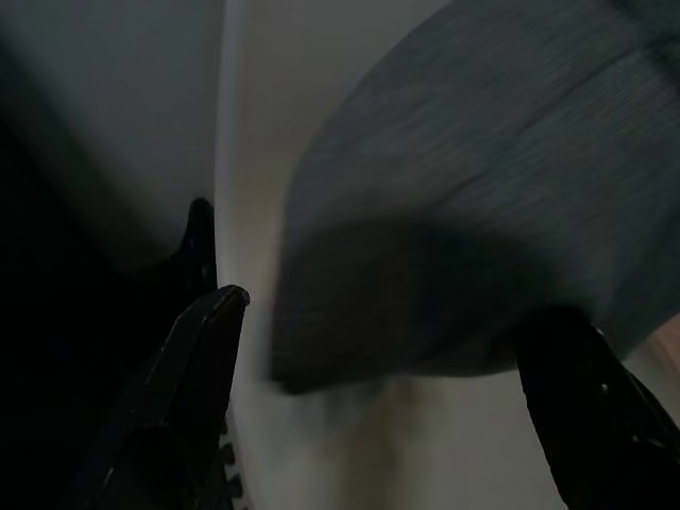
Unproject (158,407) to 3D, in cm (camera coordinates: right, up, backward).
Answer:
(-2.9, -2.4, -6.7)

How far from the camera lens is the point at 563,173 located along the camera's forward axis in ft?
0.273

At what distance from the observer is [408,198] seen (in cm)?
8.2

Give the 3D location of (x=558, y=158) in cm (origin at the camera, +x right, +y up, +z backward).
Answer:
(4.1, 1.8, -8.3)

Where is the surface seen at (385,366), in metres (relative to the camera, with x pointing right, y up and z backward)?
(0.010, -0.027, -0.103)

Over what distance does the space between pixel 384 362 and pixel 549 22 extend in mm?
82

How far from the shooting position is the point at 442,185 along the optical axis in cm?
8.2

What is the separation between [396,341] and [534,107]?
0.056 meters

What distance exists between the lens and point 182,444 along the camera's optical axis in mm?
70

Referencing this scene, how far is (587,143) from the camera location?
0.277ft

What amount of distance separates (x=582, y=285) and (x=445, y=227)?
0.103 ft

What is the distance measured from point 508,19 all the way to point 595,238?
0.050 metres

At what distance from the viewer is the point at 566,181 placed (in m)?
0.083

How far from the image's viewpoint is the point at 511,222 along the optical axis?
81 mm

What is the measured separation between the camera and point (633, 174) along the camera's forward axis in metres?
0.086

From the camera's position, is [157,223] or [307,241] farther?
[157,223]

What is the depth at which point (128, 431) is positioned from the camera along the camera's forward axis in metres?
0.064

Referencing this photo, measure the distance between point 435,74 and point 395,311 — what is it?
5.1 cm

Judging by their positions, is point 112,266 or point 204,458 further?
point 112,266

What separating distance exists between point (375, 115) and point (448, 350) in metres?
0.055

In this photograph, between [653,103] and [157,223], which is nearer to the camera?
[653,103]
